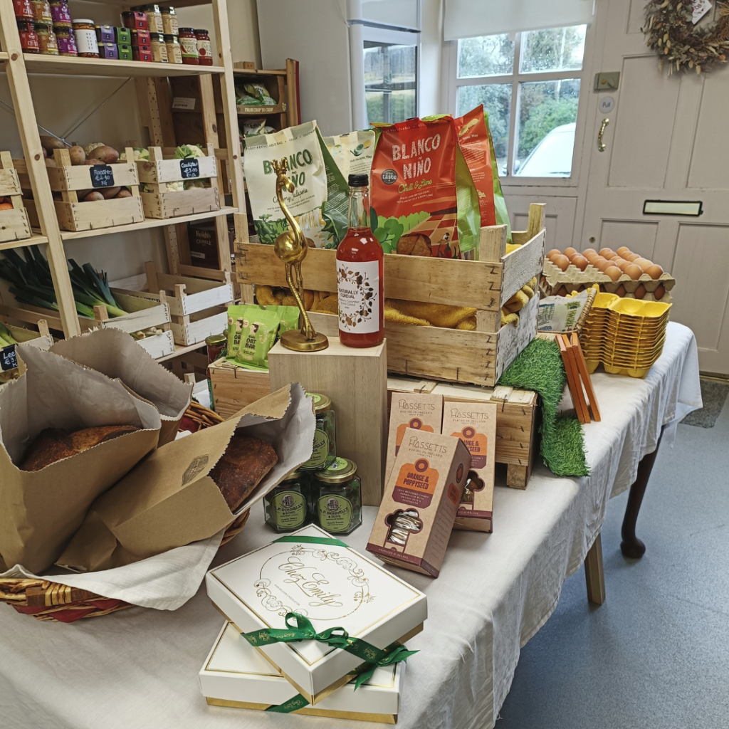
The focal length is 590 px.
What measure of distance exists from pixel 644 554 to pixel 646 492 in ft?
1.33

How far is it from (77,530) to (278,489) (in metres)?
0.27

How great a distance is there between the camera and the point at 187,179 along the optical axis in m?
2.25

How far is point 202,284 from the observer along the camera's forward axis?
8.39ft

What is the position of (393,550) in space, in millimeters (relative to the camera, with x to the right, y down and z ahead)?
(40, 261, 822)

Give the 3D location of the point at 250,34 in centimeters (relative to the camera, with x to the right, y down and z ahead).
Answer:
(-61, -176, 313)

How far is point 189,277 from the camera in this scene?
266cm

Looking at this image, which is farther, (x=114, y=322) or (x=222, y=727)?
(x=114, y=322)

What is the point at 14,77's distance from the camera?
5.58 feet

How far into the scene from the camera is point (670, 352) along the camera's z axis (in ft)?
5.45

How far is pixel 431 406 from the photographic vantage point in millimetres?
1005

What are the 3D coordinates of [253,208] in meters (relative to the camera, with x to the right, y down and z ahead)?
(-0.22, -0.32, 1.18)

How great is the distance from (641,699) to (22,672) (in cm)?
143

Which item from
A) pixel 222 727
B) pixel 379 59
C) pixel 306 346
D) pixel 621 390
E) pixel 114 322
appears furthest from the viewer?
pixel 379 59

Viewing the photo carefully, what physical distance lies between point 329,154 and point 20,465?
2.53ft

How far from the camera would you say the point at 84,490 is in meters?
0.71

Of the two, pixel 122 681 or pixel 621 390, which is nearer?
pixel 122 681

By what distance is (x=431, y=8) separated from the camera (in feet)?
11.7

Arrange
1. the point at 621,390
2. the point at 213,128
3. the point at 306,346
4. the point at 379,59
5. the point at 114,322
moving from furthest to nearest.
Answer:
the point at 379,59
the point at 213,128
the point at 114,322
the point at 621,390
the point at 306,346

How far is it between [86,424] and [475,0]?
3668 millimetres

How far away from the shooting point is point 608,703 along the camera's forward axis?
1.47m

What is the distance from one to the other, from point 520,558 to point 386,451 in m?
0.29

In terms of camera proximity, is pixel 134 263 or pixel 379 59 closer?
pixel 134 263
